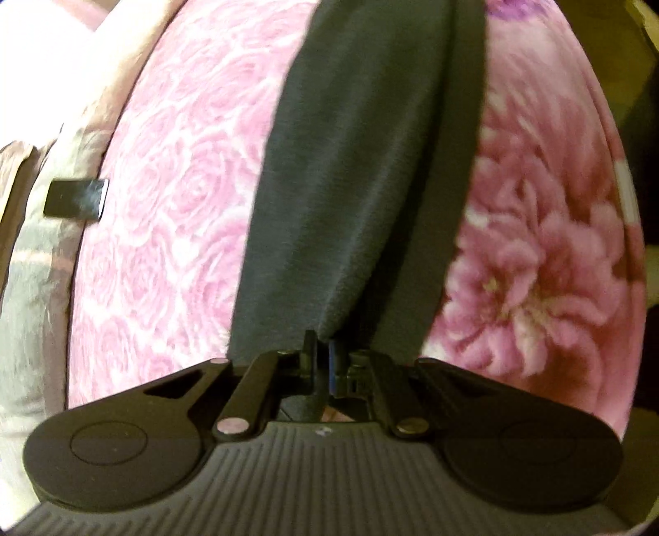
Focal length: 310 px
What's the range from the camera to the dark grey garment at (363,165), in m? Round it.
roughly 0.17 m

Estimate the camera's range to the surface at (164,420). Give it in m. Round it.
roughly 0.06 m

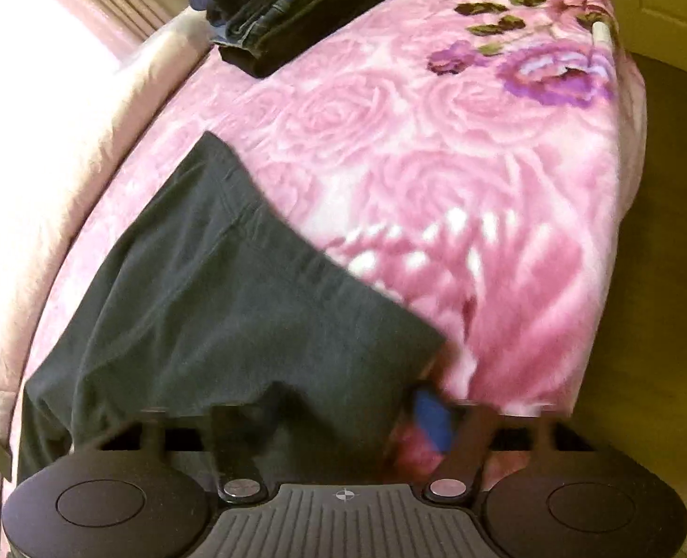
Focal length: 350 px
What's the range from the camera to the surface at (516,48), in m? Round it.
roughly 0.21 m

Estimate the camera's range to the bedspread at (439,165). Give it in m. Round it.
roughly 0.20 m

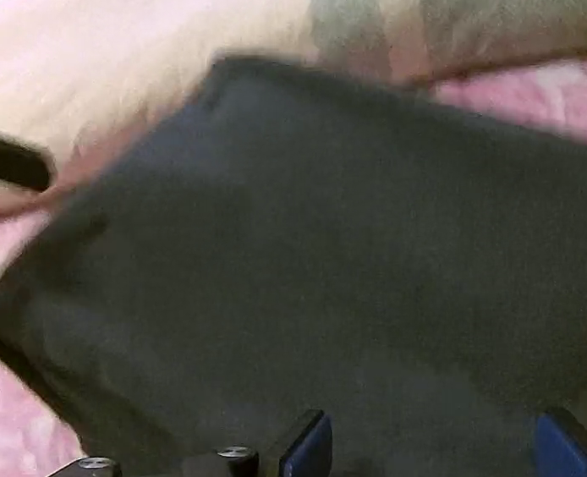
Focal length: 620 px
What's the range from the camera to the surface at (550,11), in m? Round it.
roughly 0.54 m

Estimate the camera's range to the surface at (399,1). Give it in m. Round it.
roughly 0.56 m

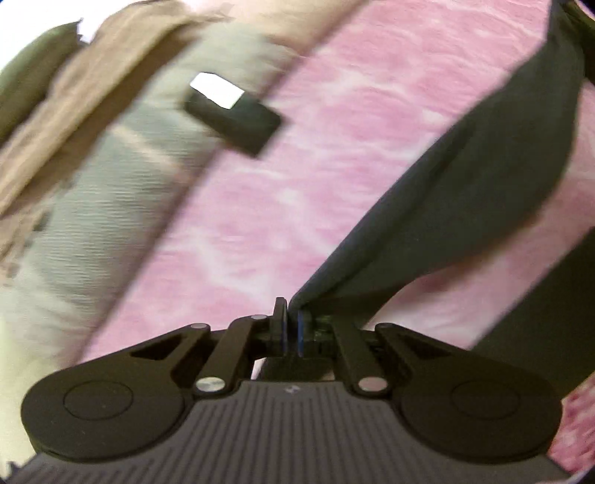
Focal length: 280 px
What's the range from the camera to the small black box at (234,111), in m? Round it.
roughly 0.37 m

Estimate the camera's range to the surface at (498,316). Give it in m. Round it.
roughly 0.21 m

